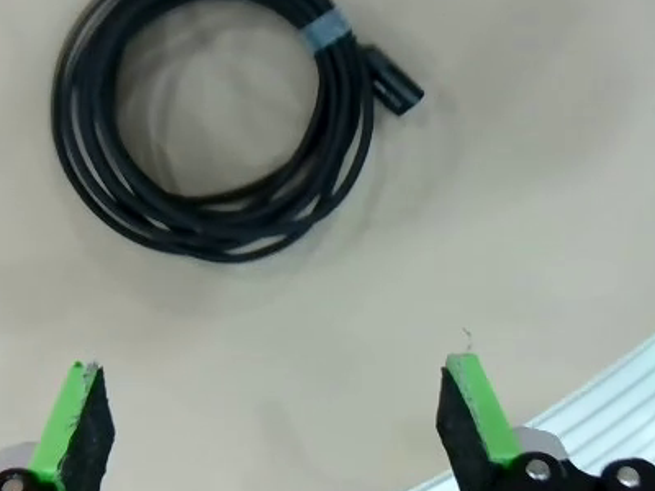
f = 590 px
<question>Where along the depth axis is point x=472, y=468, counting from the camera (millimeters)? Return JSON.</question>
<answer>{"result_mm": 115}</answer>
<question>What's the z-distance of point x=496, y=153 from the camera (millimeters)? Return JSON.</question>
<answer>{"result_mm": 270}</answer>
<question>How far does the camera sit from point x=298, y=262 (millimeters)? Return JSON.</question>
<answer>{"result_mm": 264}</answer>
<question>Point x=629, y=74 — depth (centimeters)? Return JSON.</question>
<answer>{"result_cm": 27.5}</answer>
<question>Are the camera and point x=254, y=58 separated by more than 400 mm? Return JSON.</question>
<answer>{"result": false}</answer>
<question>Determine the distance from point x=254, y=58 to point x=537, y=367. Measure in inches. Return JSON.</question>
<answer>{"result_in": 8.4}</answer>
